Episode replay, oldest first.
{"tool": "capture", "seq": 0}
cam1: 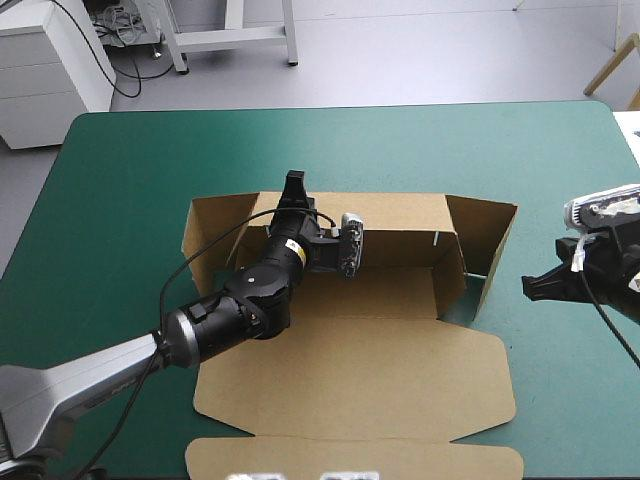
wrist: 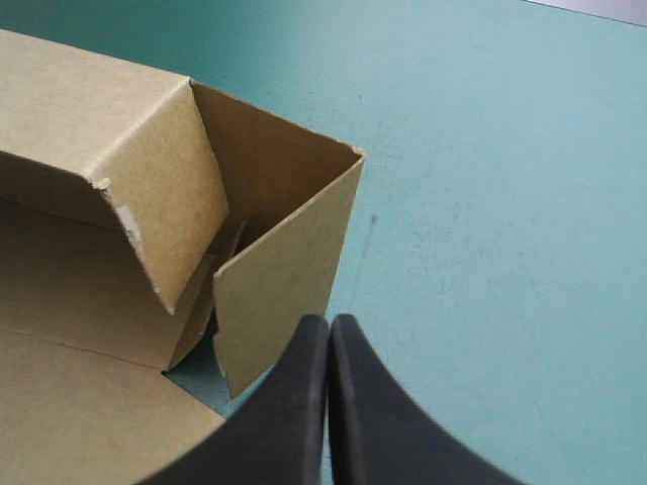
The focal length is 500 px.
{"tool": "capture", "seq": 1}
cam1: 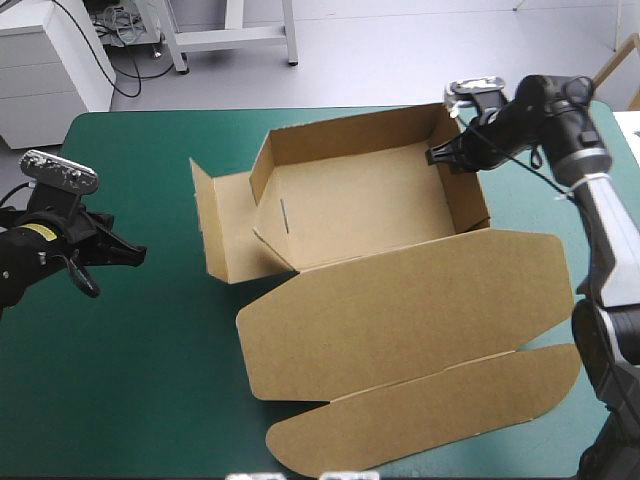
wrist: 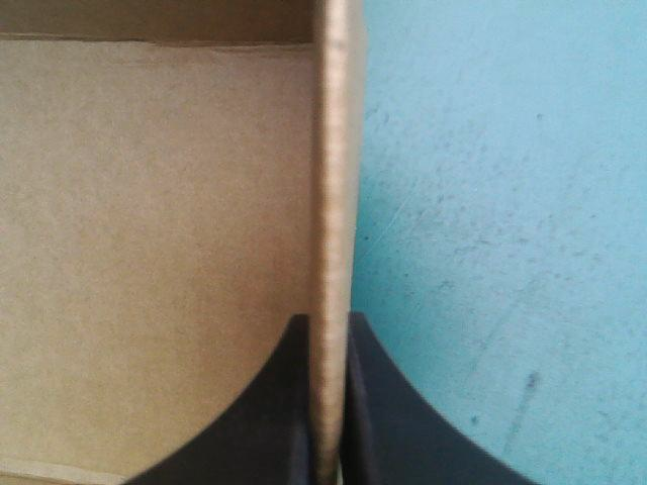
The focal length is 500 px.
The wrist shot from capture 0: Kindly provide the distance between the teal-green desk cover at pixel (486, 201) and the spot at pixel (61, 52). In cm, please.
about 36.1 cm
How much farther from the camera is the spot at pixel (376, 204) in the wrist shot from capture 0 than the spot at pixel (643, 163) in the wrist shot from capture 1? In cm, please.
18.2 cm
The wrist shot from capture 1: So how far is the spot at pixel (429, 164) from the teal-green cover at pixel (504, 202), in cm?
about 4.7 cm
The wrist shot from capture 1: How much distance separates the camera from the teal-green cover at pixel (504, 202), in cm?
about 28.0 cm
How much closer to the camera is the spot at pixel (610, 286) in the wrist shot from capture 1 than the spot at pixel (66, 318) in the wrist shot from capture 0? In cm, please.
9.4 cm
